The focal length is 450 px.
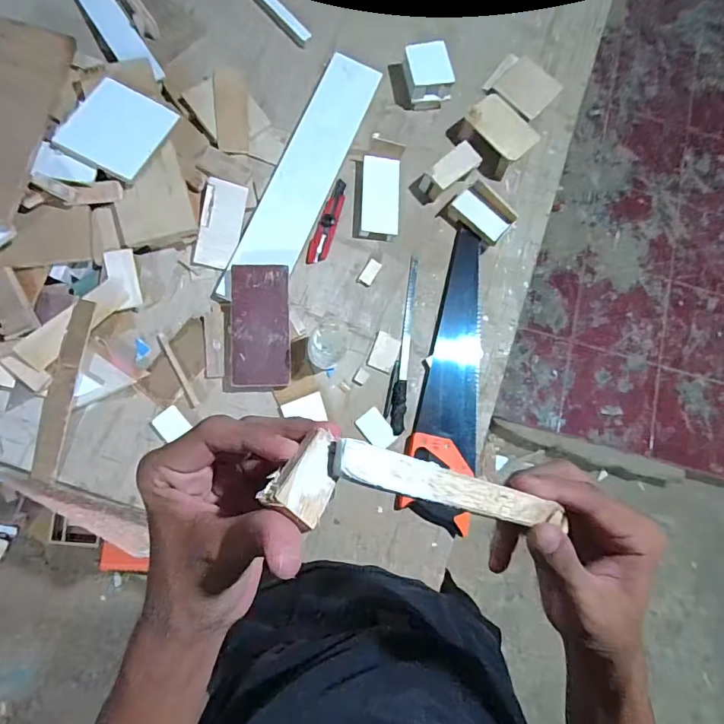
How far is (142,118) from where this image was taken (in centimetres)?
69.7

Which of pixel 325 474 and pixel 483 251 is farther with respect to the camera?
pixel 483 251

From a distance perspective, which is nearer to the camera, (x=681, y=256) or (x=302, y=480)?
(x=302, y=480)

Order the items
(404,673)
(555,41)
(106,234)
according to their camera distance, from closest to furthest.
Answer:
(404,673) < (106,234) < (555,41)

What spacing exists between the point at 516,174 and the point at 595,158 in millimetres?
909

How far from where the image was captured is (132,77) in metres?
0.733

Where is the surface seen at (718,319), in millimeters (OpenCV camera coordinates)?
(1148, -138, 1460)

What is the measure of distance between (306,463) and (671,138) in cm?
187.6

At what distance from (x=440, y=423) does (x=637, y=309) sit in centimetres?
107.2

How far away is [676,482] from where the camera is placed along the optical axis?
4.672ft

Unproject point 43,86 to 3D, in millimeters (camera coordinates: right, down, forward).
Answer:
(-499, -432, 711)

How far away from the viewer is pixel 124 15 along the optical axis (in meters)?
0.788

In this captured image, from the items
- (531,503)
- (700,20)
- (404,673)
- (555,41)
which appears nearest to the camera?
(531,503)

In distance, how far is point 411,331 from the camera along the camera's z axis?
30.60 inches

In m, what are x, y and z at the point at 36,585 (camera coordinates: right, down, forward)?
(-0.912, 0.628, 1.272)

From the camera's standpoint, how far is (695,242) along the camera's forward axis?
1.512m

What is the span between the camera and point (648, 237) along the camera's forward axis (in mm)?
1500

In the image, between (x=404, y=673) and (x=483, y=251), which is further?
(x=483, y=251)

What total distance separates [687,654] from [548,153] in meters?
1.528

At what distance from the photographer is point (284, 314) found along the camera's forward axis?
2.343 ft

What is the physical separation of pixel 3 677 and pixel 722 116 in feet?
9.045

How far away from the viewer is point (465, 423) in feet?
2.455

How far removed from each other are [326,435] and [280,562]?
0.202ft
